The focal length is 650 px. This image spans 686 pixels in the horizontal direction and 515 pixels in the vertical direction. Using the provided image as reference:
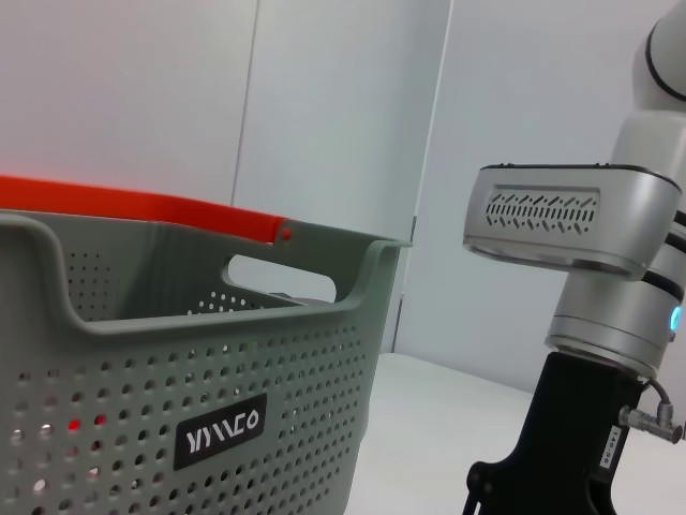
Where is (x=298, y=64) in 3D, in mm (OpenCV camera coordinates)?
(-40, -205, 683)

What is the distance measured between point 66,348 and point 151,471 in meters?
0.073

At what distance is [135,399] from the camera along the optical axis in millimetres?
256

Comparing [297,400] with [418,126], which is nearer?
[297,400]

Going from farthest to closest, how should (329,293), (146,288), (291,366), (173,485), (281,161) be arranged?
(329,293) → (281,161) → (146,288) → (291,366) → (173,485)

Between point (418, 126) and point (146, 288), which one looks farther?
point (418, 126)

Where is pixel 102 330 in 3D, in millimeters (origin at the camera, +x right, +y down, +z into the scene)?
(-82, 24, 230)

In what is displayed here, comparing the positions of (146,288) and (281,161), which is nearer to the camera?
(146,288)

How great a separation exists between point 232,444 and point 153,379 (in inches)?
2.55

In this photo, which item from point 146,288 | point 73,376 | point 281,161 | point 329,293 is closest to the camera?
point 73,376

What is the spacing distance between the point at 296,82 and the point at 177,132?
168mm

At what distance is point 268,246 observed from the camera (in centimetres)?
52.0

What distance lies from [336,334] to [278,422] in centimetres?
6.1

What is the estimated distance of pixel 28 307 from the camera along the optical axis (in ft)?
0.697

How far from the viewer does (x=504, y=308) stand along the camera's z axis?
2.982 ft

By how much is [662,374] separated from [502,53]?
47.0cm

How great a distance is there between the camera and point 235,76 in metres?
0.613

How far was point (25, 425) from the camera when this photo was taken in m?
0.222

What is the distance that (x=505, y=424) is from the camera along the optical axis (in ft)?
2.365

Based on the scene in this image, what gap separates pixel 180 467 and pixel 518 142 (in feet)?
2.403

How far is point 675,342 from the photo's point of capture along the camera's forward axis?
81.2 cm

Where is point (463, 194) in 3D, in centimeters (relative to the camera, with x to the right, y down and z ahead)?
(18.2, -9.6, 93.5)

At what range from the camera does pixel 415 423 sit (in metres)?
0.677
